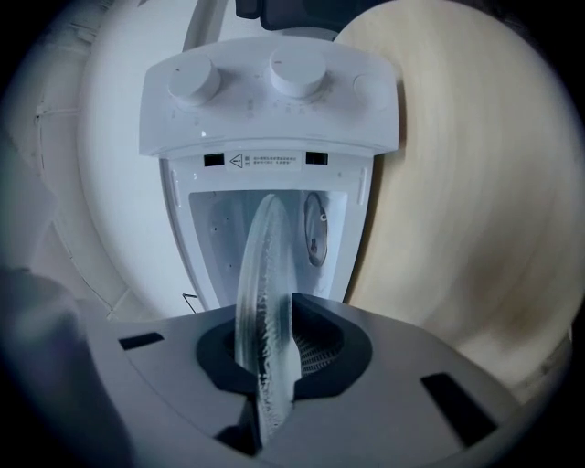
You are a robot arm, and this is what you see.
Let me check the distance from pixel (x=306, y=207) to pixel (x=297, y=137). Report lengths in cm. 28.1 cm
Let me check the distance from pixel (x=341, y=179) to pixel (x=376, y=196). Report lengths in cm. 5.5 cm
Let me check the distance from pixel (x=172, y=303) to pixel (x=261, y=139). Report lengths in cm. 193.9 cm
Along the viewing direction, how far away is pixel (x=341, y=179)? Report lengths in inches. 5.3 in
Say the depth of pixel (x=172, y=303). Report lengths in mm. 1163 mm
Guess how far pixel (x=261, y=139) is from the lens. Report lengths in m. 0.095 m
